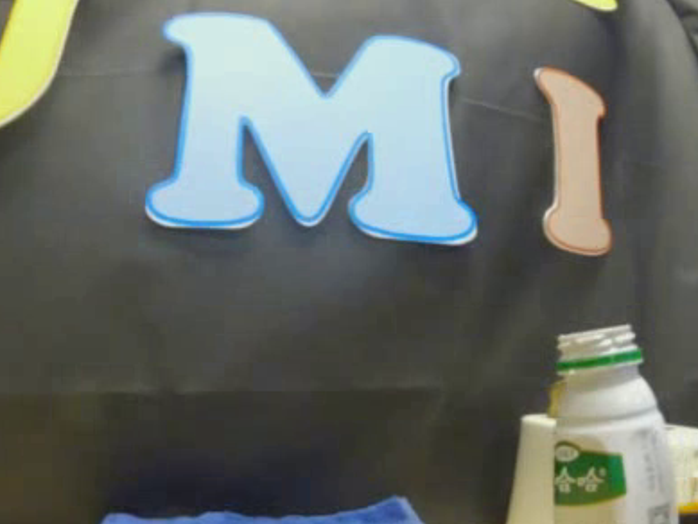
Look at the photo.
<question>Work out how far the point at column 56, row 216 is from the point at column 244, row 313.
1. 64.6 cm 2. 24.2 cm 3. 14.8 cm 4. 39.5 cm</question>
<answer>2. 24.2 cm</answer>
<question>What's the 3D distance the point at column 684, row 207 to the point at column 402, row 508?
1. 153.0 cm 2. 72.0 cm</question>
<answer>2. 72.0 cm</answer>
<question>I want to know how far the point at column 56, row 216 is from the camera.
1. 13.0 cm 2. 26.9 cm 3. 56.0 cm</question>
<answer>3. 56.0 cm</answer>
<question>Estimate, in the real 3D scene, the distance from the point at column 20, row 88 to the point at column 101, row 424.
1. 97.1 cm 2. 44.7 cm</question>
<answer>2. 44.7 cm</answer>
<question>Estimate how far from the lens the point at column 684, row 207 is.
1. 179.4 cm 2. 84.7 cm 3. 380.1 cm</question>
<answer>2. 84.7 cm</answer>
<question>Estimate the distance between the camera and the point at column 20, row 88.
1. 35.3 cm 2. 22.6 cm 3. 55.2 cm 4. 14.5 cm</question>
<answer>3. 55.2 cm</answer>
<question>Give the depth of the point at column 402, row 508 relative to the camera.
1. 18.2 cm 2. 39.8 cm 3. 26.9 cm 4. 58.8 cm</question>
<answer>4. 58.8 cm</answer>
